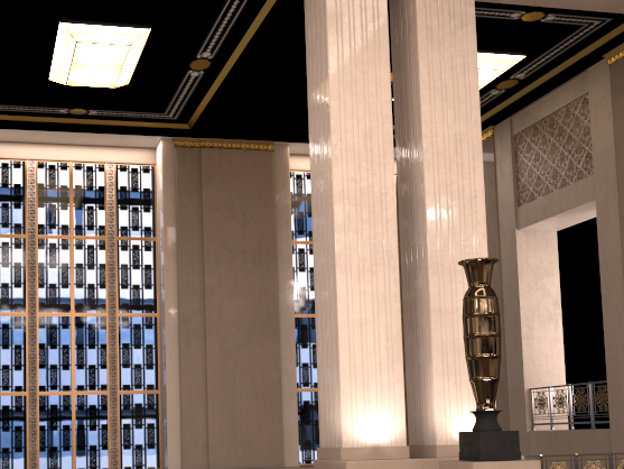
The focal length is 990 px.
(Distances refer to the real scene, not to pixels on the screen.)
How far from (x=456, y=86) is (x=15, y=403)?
9133 millimetres

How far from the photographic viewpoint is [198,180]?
1707 centimetres

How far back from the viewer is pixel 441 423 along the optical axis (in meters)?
10.3

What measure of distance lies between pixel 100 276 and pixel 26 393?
2365mm

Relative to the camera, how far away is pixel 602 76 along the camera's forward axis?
14.6 m

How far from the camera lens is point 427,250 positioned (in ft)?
34.9

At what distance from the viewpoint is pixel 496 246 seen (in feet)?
56.0

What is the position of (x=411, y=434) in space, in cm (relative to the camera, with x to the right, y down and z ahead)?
(109, 219, 1080)

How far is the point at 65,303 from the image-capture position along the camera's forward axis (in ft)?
54.1

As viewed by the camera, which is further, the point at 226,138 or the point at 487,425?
the point at 226,138

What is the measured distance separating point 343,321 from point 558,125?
696cm

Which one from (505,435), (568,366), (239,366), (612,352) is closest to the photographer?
(505,435)

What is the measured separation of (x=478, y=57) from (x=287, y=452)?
7.06 m

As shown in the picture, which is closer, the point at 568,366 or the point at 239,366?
the point at 239,366

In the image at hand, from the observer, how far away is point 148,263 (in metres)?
17.1

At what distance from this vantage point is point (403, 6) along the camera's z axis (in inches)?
453

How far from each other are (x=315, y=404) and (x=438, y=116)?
7948 mm

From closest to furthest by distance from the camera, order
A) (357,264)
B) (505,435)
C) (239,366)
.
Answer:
1. (505,435)
2. (357,264)
3. (239,366)

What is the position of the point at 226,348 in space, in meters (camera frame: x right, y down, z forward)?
(-1.44, 1.92, 16.58)

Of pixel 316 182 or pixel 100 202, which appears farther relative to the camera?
pixel 100 202

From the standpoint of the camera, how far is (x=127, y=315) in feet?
55.1

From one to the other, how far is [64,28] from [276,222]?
588 centimetres

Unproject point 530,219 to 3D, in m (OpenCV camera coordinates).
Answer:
(3.45, -0.21, 16.26)
